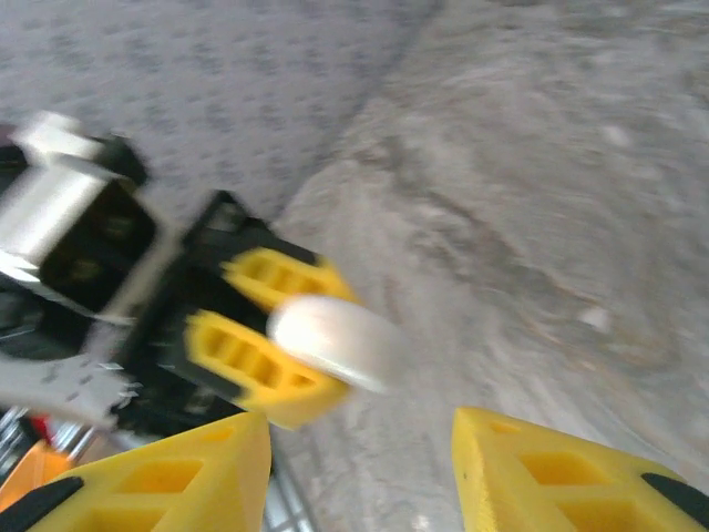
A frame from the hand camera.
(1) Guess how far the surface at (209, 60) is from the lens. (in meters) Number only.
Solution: 0.646
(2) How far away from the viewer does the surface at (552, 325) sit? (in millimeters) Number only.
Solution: 344
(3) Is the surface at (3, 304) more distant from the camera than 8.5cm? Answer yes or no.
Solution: Yes
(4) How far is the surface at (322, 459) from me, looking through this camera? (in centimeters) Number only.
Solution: 42.8
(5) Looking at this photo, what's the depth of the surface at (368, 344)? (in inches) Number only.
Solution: 5.4
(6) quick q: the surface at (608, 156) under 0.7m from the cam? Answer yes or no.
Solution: Yes
